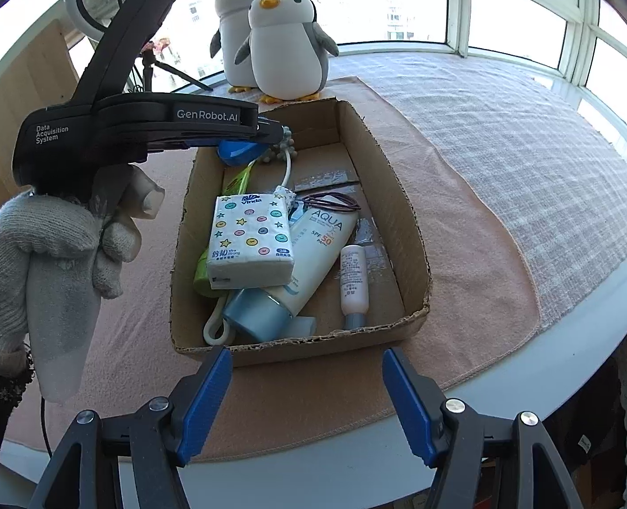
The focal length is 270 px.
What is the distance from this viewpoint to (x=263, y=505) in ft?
0.45

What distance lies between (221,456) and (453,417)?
185mm

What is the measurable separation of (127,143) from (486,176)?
0.35 m

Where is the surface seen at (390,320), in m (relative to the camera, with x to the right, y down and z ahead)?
(0.059, 0.050, 0.198)

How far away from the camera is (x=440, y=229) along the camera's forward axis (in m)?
0.25

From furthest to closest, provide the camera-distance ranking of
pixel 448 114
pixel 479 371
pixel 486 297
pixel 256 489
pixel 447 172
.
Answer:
pixel 448 114 > pixel 447 172 > pixel 486 297 > pixel 479 371 > pixel 256 489

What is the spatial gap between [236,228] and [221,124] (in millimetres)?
75

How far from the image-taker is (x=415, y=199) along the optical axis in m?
0.27

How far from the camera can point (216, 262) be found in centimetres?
15.8

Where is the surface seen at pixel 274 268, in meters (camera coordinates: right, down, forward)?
(-0.024, 0.009, 0.166)

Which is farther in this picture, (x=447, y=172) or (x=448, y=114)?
(x=448, y=114)

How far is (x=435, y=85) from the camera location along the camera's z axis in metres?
0.43

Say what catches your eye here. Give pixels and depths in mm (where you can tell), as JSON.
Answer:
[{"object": "cardboard box", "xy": [394, 183], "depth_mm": 201}, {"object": "small white bottle", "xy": [354, 278], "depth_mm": 199}, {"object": "sunscreen tube", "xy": [322, 247], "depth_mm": 210}, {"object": "bench", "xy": [570, 326]}, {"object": "star-print tissue pack", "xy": [251, 242], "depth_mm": 168}]

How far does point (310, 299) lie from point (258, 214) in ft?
0.26

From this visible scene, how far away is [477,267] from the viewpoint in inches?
8.61

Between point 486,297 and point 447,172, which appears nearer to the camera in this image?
point 486,297

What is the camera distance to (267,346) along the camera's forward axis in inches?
5.58

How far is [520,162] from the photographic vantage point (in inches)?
11.63
